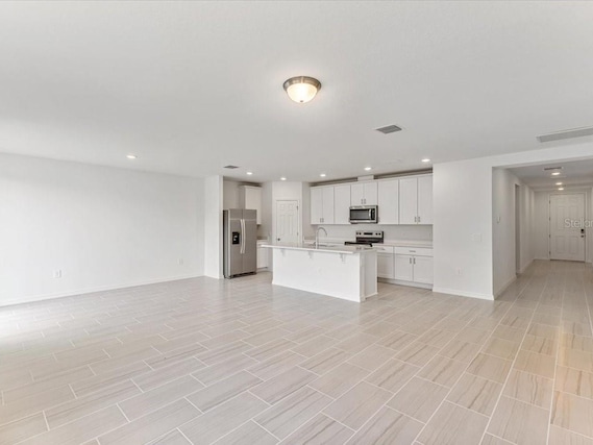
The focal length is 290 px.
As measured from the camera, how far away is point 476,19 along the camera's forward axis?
167 cm

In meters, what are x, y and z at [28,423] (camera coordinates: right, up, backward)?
(-1.82, -1.36, -1.89)

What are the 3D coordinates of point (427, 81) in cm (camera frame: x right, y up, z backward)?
(105, 113, -239)

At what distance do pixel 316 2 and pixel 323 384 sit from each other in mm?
2654

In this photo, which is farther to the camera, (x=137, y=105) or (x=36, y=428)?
(x=137, y=105)

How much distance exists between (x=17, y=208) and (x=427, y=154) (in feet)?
22.8

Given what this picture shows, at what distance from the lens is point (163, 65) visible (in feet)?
6.75

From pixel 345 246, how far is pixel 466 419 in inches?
148

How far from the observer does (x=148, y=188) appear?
6.32 meters

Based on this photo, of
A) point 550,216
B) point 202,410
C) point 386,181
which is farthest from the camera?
point 550,216

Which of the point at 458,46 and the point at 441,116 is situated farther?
the point at 441,116

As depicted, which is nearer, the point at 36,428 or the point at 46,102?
the point at 36,428

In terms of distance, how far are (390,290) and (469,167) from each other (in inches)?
106

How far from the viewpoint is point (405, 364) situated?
111 inches

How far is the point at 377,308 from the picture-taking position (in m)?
4.59

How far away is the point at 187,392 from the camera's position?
7.54 ft

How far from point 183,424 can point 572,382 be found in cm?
311

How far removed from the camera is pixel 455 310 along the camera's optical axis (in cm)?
455

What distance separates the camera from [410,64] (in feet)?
6.96

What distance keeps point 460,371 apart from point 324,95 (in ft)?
9.03

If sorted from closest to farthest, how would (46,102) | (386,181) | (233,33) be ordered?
(233,33)
(46,102)
(386,181)

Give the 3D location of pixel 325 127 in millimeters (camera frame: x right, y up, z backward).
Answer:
(342, 1138, -3520)

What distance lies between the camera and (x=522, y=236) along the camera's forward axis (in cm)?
810
